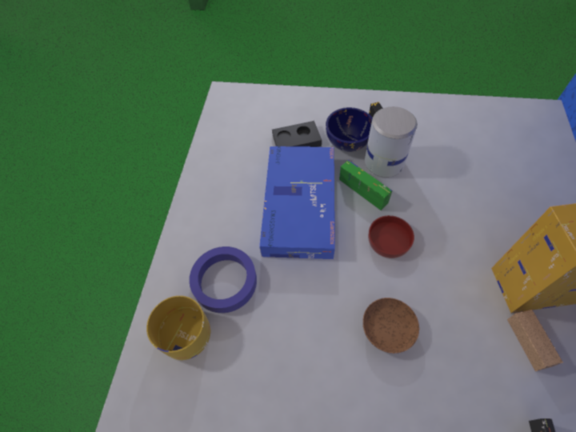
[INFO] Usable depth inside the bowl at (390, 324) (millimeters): 16
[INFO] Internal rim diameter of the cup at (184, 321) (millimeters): 76
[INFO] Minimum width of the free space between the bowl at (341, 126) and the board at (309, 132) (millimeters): 13
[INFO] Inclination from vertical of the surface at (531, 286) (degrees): 0
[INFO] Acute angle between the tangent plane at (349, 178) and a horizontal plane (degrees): 89
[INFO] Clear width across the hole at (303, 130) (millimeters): 27
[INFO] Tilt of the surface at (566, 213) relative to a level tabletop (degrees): 0
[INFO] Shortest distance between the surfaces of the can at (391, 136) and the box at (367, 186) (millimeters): 31
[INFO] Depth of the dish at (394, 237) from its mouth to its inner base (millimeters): 16
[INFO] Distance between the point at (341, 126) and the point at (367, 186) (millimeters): 169
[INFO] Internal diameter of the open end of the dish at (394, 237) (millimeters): 69
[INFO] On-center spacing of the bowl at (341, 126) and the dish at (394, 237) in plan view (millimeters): 225
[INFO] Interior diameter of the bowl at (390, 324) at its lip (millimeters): 78
